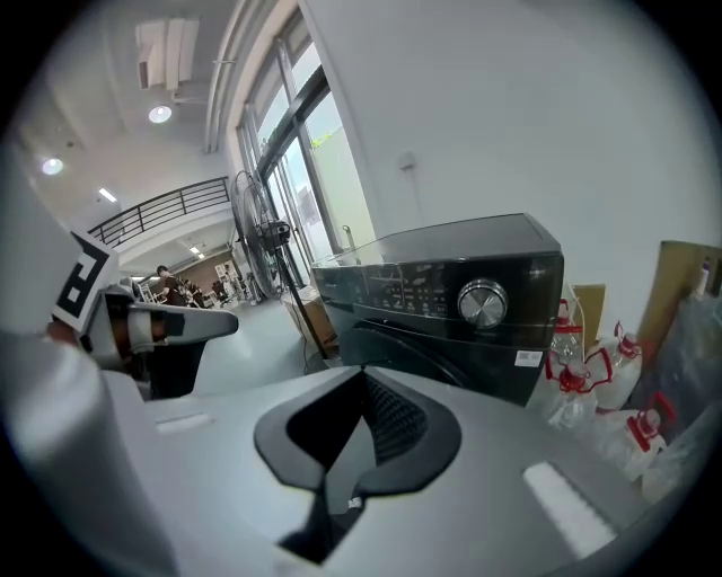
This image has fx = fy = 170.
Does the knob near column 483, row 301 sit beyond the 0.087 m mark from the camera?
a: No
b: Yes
b
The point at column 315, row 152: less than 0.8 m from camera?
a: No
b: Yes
a
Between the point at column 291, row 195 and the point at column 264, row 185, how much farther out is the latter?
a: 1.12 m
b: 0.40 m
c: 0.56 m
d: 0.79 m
b
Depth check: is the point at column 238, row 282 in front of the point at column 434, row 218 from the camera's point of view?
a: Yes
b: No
b
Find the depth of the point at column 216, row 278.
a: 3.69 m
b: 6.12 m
a
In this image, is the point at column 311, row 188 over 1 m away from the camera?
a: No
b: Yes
b
